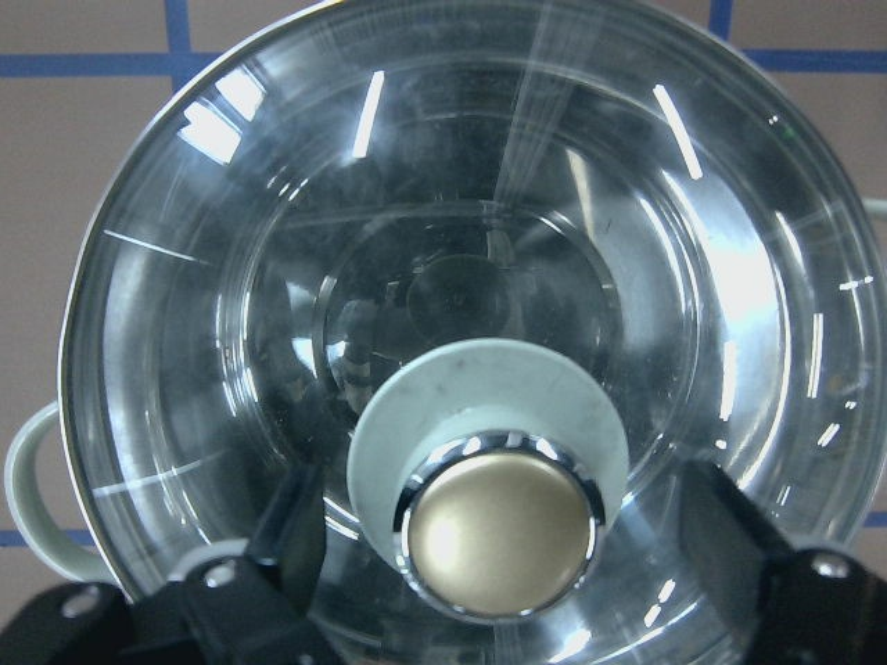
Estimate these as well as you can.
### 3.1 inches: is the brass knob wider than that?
nope

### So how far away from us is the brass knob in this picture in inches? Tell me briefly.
Somewhere near 5.4 inches.

